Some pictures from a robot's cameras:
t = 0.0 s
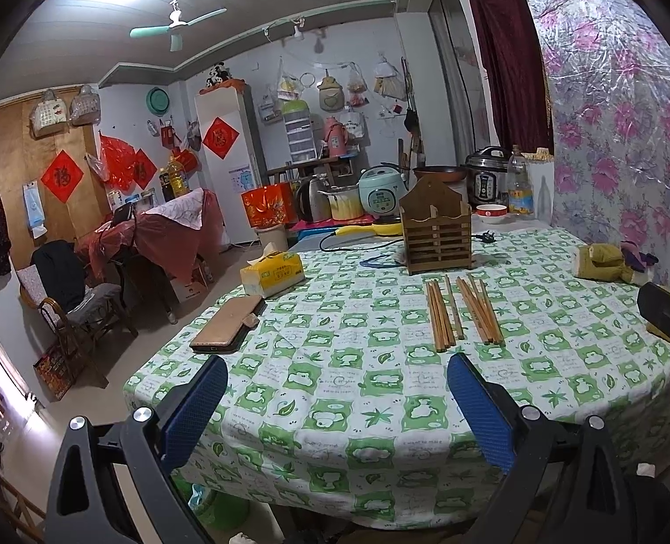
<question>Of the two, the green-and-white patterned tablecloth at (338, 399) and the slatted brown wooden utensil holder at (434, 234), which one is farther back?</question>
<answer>Farther: the slatted brown wooden utensil holder</answer>
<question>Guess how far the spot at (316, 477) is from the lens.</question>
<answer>About 9 inches.</answer>
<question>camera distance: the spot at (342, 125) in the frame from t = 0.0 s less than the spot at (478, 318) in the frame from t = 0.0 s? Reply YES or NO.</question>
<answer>NO.</answer>
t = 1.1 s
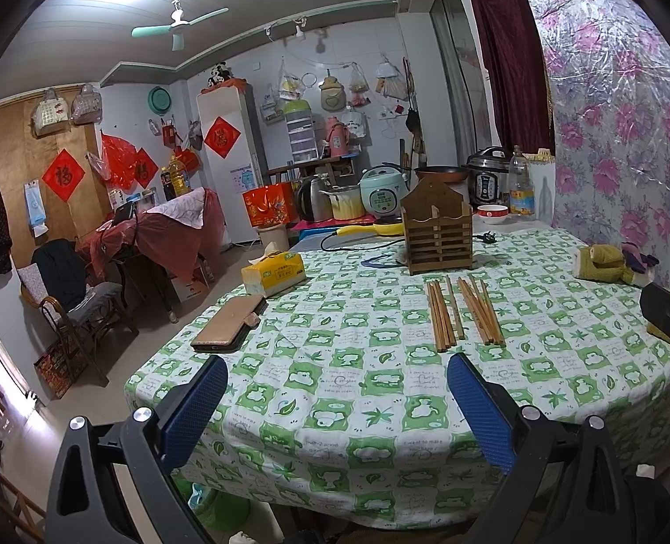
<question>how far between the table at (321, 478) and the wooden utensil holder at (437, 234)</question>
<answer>approx 19 inches</answer>
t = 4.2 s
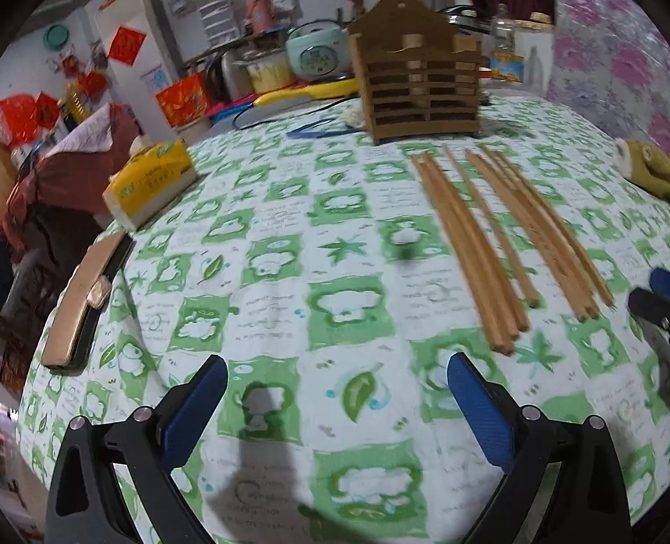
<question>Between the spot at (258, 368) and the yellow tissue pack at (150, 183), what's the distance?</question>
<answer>11 inches or so.</answer>
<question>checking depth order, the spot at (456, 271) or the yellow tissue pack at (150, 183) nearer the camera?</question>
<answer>Closer: the spot at (456, 271)</answer>
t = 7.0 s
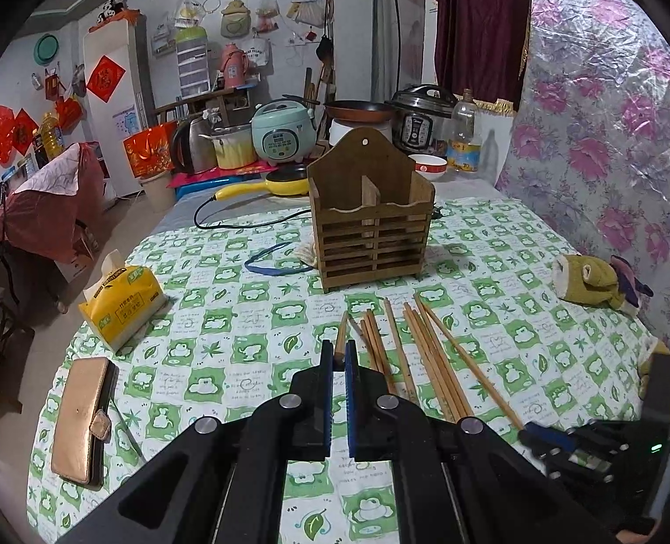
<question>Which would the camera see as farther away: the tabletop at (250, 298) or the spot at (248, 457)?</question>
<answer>Farther: the tabletop at (250, 298)</answer>
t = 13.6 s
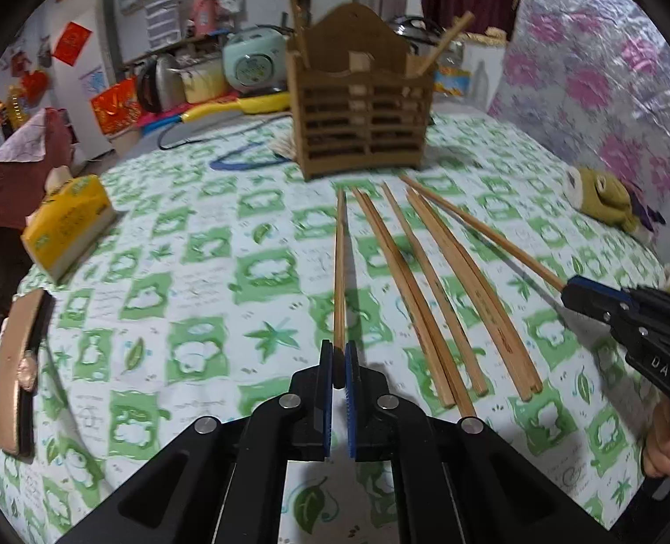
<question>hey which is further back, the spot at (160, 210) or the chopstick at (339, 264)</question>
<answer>It would be the spot at (160, 210).</answer>
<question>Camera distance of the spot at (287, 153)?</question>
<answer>It's 12 inches away.</answer>
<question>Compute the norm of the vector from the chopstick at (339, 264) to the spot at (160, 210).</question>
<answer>8 inches</answer>
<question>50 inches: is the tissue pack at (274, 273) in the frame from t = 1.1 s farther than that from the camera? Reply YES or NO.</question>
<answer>NO.</answer>
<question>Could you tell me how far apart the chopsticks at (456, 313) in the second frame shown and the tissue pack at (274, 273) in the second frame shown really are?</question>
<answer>I'd say 14 inches.</answer>
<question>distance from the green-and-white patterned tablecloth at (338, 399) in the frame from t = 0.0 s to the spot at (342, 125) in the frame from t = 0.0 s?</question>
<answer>It's about 94 inches.</answer>
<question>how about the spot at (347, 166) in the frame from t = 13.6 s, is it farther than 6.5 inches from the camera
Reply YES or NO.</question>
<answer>YES.</answer>
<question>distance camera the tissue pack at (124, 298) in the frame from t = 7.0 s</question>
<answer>The camera is 11 inches from the tissue pack at (124, 298) in the frame from t = 7.0 s.</answer>
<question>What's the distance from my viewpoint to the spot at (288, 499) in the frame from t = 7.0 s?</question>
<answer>About 6 inches from the camera.</answer>
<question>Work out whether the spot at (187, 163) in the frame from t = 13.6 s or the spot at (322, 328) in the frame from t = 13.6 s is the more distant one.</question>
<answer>The spot at (187, 163) in the frame from t = 13.6 s, I'd say.</answer>
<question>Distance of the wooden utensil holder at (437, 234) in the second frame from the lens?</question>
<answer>It's 21 inches away.</answer>
